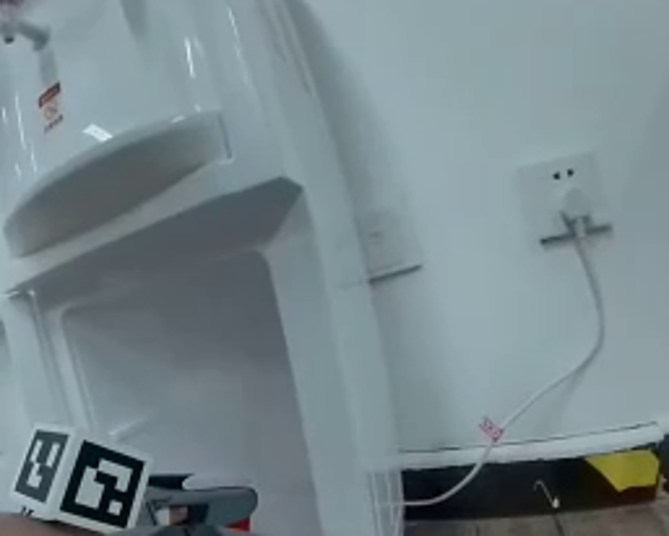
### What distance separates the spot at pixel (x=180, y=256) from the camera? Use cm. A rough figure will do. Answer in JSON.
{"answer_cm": 28}

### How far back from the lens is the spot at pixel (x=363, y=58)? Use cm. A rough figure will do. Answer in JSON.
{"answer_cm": 51}

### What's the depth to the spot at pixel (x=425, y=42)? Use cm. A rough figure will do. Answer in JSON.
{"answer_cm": 49}

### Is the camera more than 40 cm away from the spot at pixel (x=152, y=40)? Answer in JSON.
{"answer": false}

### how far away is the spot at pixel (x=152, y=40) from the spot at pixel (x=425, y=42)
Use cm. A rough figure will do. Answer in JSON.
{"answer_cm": 34}

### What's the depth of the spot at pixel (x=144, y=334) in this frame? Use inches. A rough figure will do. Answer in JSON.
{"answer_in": 17}

